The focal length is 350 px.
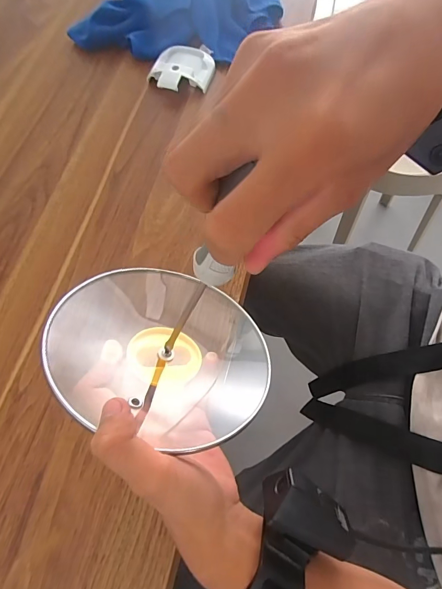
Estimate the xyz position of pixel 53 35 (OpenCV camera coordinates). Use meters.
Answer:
(-0.219, -0.350, 0.519)

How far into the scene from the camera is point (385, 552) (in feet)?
1.17

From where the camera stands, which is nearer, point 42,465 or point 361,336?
point 42,465

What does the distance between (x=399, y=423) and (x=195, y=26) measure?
0.55m

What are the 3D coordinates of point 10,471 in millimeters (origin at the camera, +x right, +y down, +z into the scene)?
(-162, 143, 296)

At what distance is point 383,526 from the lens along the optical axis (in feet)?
1.20

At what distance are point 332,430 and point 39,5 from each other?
737 millimetres

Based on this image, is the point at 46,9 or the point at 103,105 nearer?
the point at 103,105

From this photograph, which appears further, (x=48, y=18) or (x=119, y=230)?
(x=48, y=18)

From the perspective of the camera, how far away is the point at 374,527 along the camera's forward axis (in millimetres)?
371

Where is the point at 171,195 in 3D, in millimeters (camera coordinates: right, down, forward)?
(-46, -102, 379)

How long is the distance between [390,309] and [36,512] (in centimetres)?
43.8

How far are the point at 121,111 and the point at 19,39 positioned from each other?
0.22m

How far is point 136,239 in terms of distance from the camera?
366mm

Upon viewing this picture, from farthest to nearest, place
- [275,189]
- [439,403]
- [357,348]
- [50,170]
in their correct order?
[357,348]
[50,170]
[439,403]
[275,189]

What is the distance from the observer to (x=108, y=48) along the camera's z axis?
1.612 ft

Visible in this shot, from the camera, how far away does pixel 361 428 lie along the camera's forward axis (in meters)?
0.42

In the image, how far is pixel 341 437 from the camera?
0.44 metres

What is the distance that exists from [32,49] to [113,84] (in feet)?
0.47

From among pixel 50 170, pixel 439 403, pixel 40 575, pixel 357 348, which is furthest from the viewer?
pixel 357 348

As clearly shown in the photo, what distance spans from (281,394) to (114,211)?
2.018 feet

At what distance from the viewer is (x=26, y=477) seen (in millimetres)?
292

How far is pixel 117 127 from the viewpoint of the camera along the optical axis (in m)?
0.43
